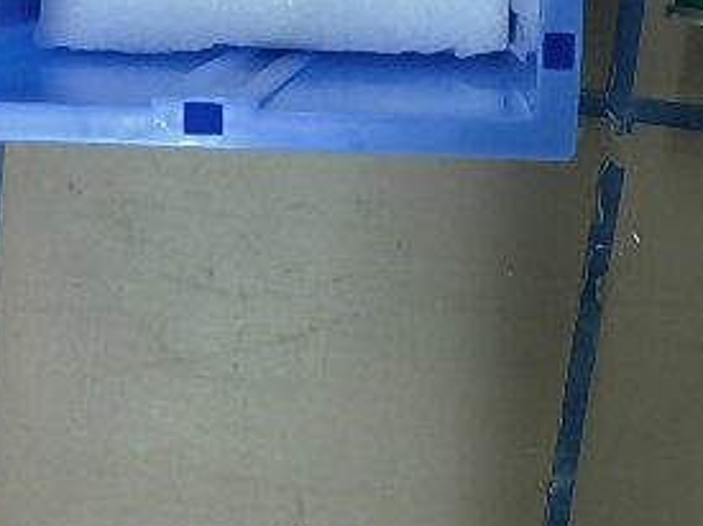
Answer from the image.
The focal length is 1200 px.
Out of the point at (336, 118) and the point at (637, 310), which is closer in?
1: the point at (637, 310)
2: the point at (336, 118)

2: the point at (336, 118)

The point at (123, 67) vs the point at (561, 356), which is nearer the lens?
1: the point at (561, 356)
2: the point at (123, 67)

2: the point at (123, 67)

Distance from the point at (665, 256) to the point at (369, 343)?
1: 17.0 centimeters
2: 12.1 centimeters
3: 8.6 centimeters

2: 12.1 centimeters

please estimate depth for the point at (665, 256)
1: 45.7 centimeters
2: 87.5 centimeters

1: 45.7 centimeters

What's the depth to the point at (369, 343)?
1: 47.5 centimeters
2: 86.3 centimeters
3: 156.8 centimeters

1: 47.5 centimeters

